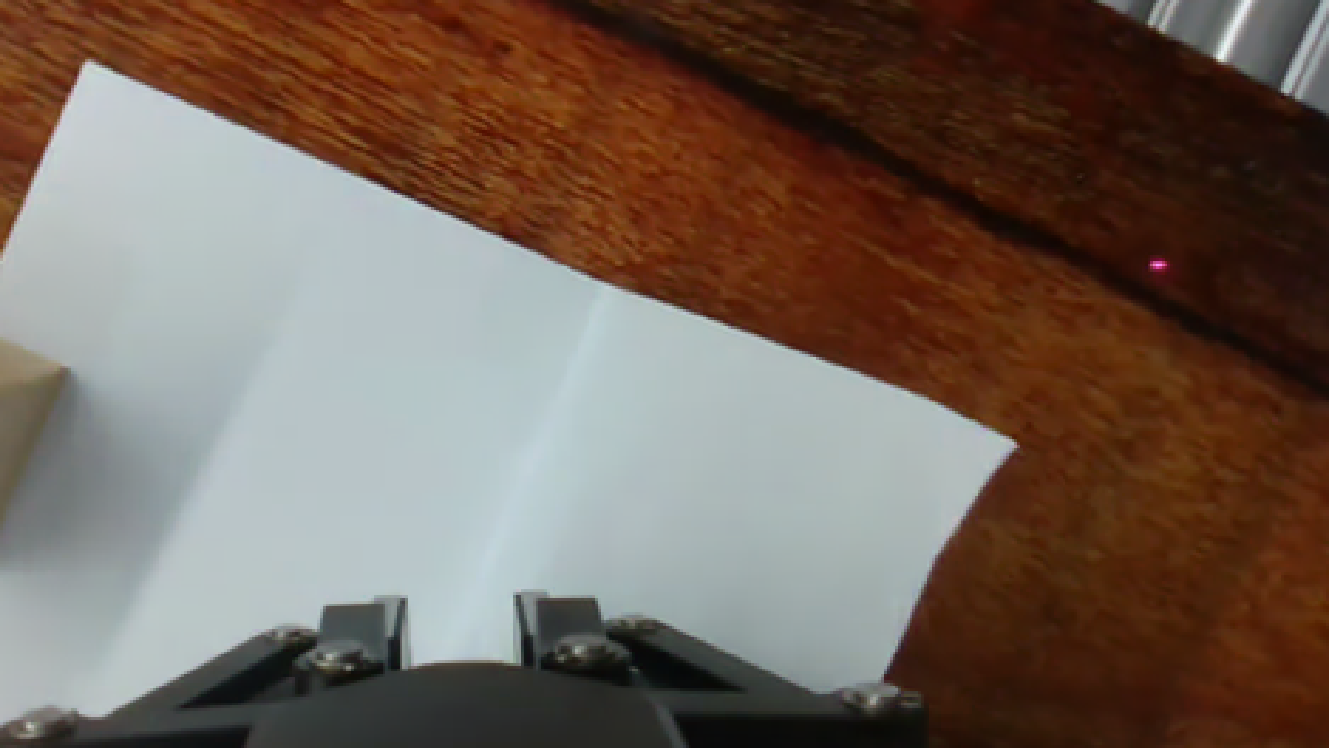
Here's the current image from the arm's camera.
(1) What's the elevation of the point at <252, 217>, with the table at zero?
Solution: Its height is 0.0 inches.
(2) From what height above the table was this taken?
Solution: It's 13.2 inches up.
